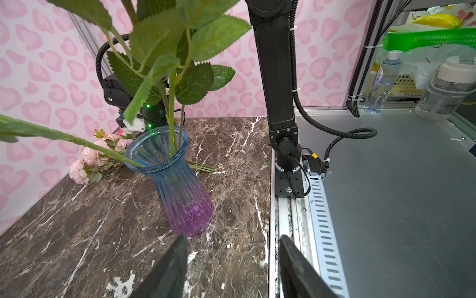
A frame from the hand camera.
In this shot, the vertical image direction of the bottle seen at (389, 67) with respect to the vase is up.
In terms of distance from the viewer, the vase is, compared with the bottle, closer.
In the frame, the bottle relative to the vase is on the right.
